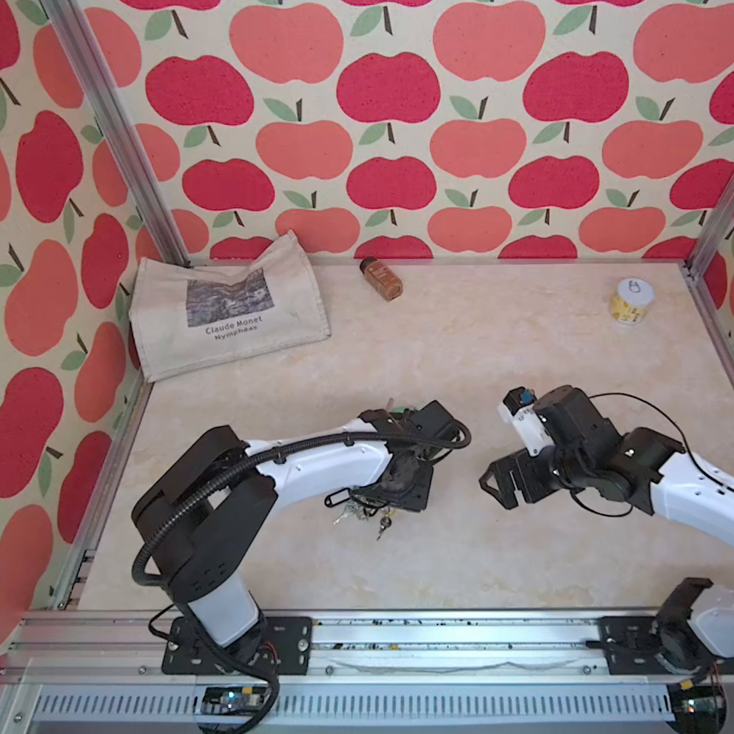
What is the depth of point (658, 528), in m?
0.859
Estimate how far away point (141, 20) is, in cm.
88.6
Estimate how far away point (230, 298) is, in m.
1.066
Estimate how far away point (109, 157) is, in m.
1.035
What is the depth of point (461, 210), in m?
1.175
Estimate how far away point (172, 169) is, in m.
1.099
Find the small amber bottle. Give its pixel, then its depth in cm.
(380, 276), 116.2 cm
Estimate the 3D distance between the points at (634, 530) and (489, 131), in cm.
74.6
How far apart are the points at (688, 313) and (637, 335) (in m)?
0.145
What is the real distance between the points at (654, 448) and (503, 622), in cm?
37.9
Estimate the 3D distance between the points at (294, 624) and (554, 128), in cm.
94.9
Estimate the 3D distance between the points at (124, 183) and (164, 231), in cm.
13.6
